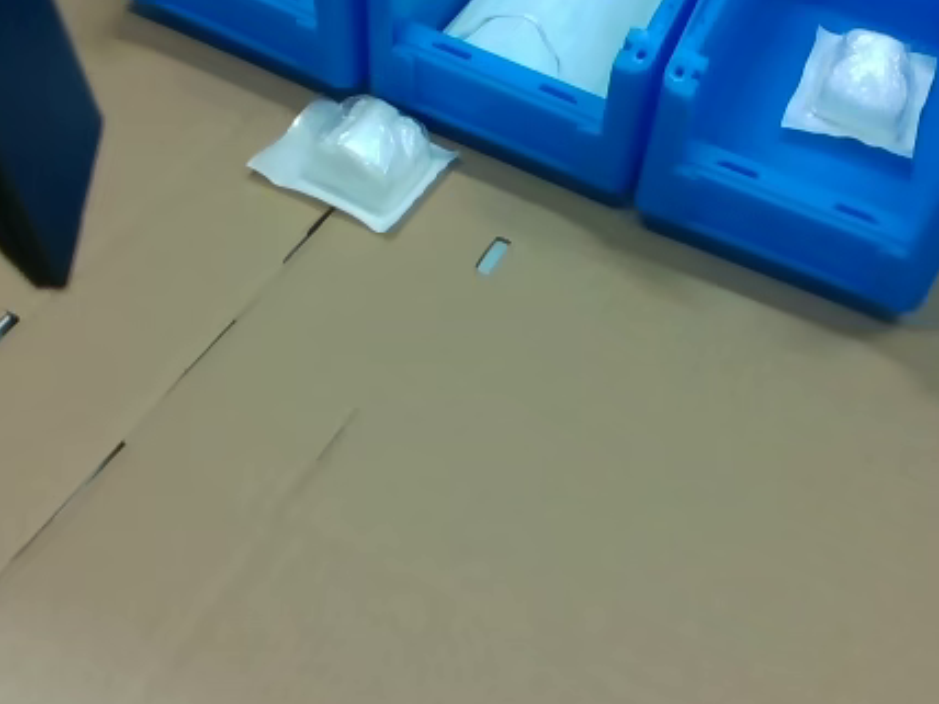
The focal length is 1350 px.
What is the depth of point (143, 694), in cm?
50.0
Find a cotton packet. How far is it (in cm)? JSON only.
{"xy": [865, 86], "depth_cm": 73.2}
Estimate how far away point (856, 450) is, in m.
0.623
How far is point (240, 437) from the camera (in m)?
0.582
